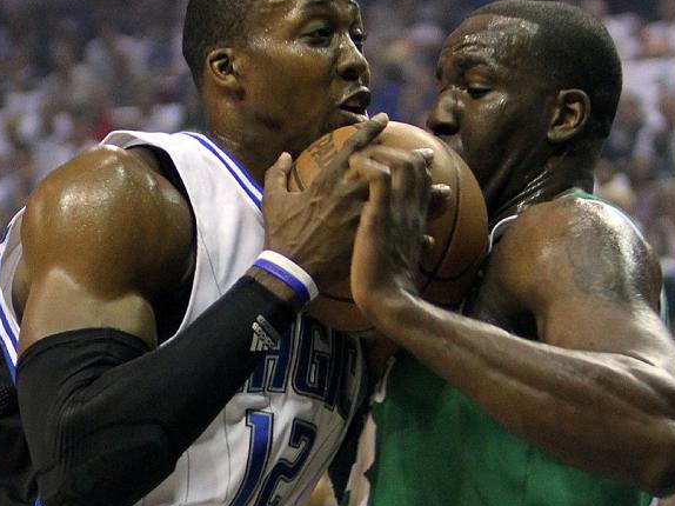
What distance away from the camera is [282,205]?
473 cm

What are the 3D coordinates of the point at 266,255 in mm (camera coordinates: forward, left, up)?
(4613, 128, -5)

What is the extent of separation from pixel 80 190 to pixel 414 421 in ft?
3.32

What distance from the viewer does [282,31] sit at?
5431mm

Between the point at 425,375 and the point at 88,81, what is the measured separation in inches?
739

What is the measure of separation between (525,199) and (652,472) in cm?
152

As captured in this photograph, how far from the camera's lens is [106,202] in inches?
180

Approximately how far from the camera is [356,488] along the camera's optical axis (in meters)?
5.44

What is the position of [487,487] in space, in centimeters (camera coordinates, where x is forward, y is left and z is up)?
(503, -29, -46)

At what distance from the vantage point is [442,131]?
5659 mm

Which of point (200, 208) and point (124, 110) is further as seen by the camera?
point (124, 110)

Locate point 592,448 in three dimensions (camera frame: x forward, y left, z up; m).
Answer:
(4.18, -0.41, -0.32)

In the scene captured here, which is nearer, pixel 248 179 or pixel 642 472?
pixel 642 472

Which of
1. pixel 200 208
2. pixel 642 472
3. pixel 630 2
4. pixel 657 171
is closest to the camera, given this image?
pixel 642 472

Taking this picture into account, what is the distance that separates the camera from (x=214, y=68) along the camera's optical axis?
561cm

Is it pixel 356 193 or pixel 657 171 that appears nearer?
pixel 356 193

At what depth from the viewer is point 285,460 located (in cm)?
510

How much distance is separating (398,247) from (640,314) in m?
0.43

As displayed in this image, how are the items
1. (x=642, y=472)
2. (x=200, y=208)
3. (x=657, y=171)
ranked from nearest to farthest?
(x=642, y=472) → (x=200, y=208) → (x=657, y=171)

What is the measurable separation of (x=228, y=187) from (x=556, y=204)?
2.31 ft

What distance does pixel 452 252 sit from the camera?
16.0 ft

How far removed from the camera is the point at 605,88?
576 cm

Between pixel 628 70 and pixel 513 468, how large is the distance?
15620 mm
